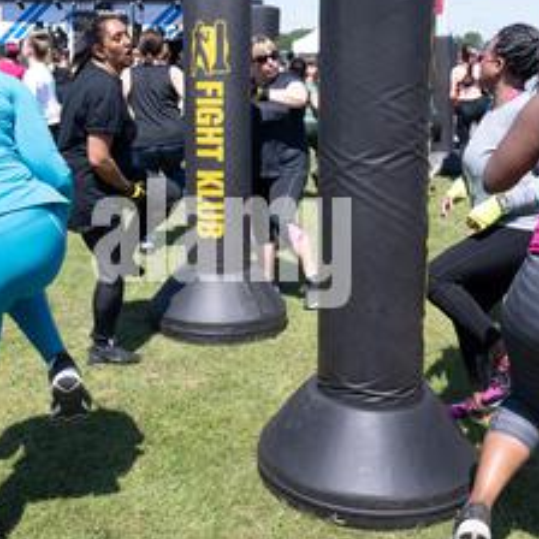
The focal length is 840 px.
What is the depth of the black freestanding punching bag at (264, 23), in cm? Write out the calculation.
Edges: (265, 3), (265, 37)
Actual span ≈ 34.4 cm
Span in the image = 37 - 3 = 34 px
Distance from the camera = focal length · actual span / span in the image = 840 · 34.4 / 34 = 849.9 cm
